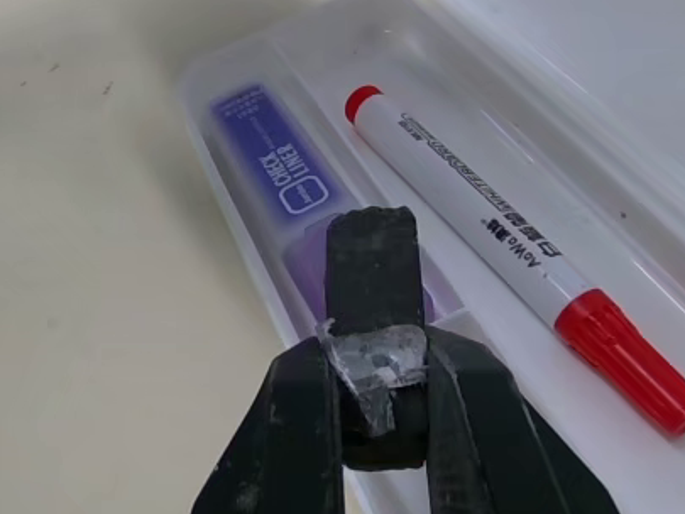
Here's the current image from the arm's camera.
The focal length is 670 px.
small dark block visible? Reply YES or NO. YES
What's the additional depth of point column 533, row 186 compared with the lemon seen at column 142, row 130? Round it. No lemon in view, so I can't say.
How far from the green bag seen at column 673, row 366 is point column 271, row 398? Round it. This photo doesn't show any green bag.
